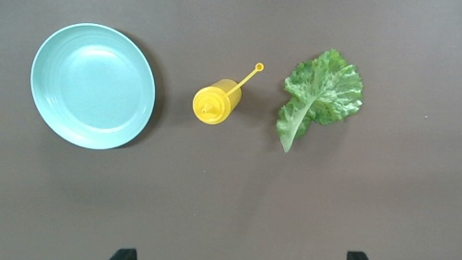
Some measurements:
Q: quick one: does the mint green plate near (93, 88) move right or left to get to the green lettuce leaf?
A: Right
Q: Is the mint green plate near (93, 88) too wide to fit in the gripper, which opens to 30 cm?
A: No
Q: Which horizontal direction does the green lettuce leaf take toward the yellow squeeze bottle in this image, right or left?
A: Left
